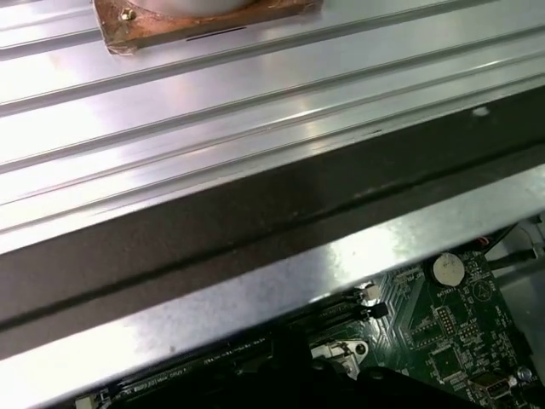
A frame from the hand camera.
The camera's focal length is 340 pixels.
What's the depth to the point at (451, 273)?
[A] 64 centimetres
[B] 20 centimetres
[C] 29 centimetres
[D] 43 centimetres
B
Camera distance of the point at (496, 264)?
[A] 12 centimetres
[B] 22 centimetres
B
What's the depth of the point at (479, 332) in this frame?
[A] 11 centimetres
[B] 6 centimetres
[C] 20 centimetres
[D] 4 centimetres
C
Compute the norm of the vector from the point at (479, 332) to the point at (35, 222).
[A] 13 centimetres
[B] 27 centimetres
B
